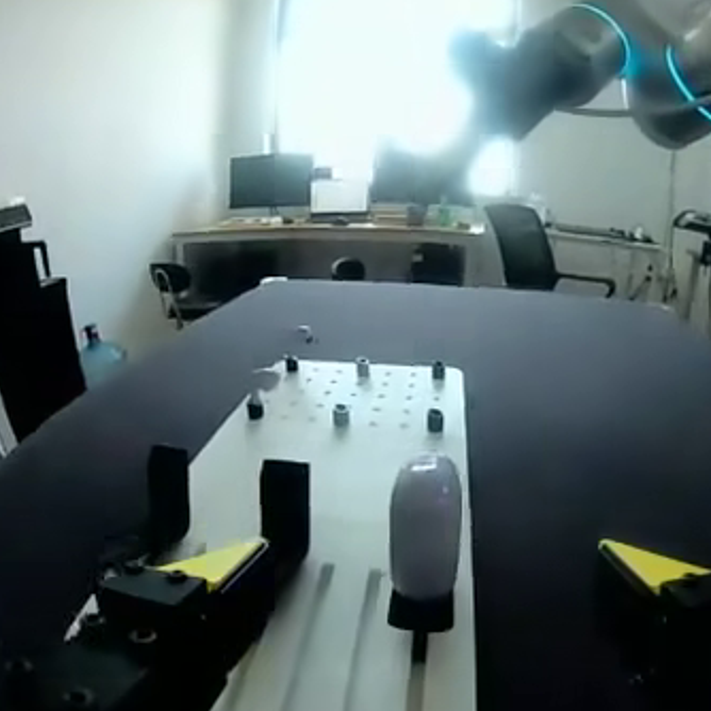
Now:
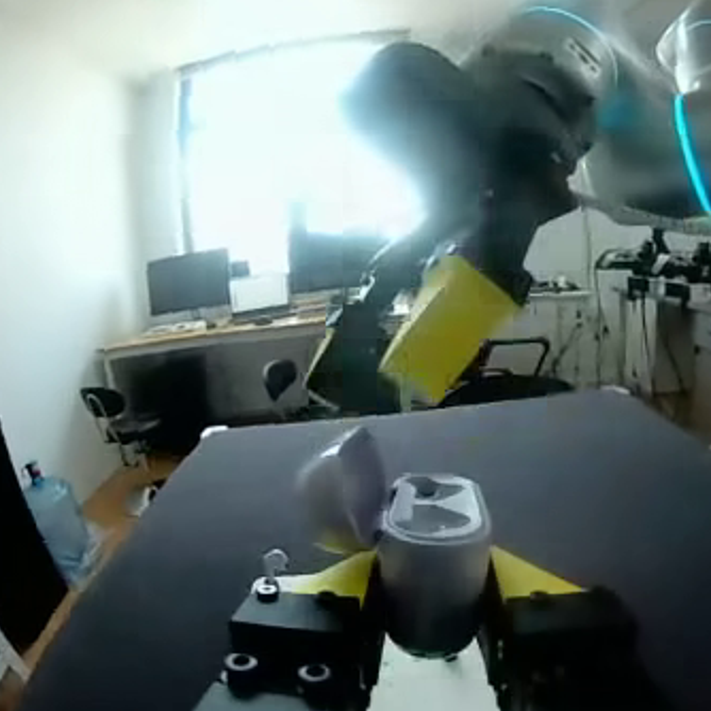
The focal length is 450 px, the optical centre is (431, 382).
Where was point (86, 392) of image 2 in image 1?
[155, 267]
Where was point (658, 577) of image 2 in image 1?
[652, 428]
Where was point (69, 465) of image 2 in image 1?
[127, 333]
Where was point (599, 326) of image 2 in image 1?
[668, 287]
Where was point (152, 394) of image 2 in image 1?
[220, 279]
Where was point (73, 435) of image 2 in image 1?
[136, 307]
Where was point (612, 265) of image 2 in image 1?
[689, 225]
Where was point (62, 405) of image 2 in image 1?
[130, 278]
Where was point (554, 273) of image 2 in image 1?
[632, 223]
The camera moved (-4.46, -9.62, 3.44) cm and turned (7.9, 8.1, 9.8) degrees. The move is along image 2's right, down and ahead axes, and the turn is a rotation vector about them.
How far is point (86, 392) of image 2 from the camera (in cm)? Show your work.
Match in image 1: (155, 267)
Lens distortion: too large to triangulate
Depth by eye ≈ 147.3 cm
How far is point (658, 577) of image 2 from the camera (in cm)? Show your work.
Match in image 1: (652, 428)
Lens distortion: too large to triangulate
Depth by eye ≈ 28.7 cm
